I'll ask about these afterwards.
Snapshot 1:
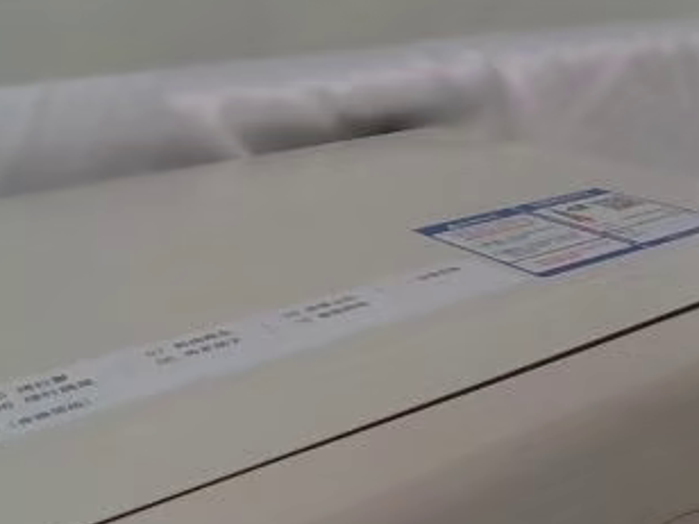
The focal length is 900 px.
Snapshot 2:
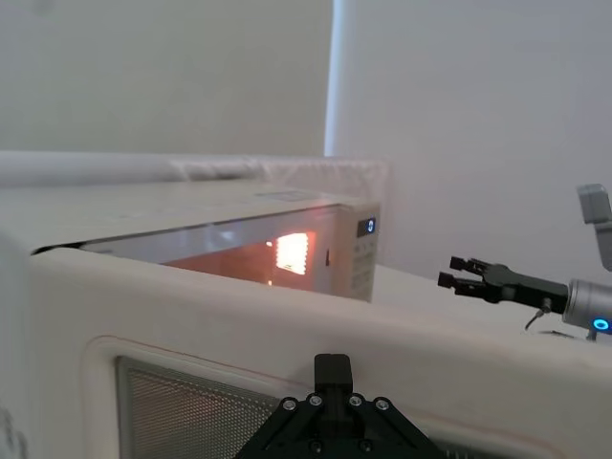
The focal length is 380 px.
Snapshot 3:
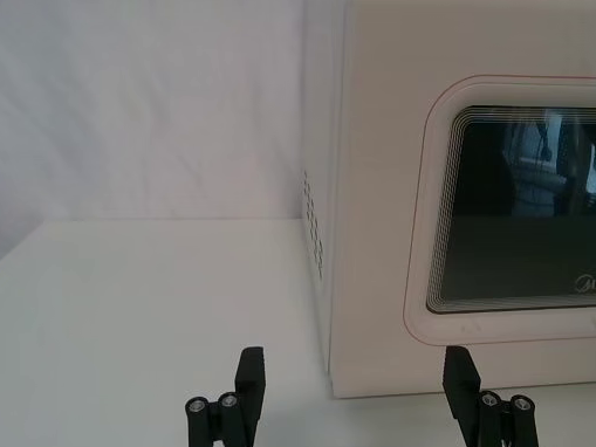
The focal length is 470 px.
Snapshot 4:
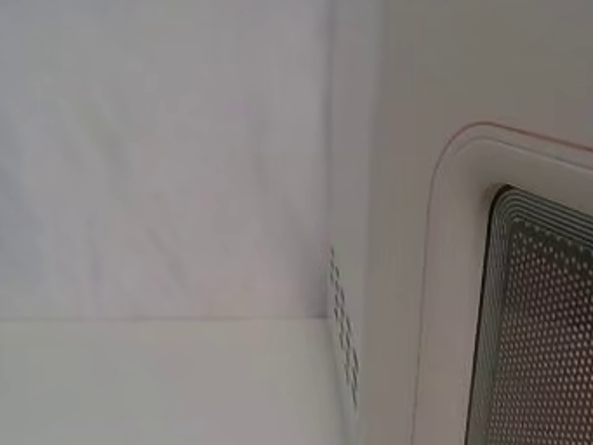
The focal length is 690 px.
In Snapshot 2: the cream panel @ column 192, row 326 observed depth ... 19.7 cm
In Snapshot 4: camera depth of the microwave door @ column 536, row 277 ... 17.8 cm
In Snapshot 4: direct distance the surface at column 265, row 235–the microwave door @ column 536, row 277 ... 38.8 cm
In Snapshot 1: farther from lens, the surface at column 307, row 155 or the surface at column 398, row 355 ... the surface at column 307, row 155
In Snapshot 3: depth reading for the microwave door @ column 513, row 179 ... 24.2 cm
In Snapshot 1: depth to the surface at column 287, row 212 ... 34.6 cm
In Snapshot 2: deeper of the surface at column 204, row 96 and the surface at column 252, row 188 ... the surface at column 204, row 96
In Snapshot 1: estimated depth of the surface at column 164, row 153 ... 44.4 cm
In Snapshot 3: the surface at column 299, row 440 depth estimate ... 29.6 cm
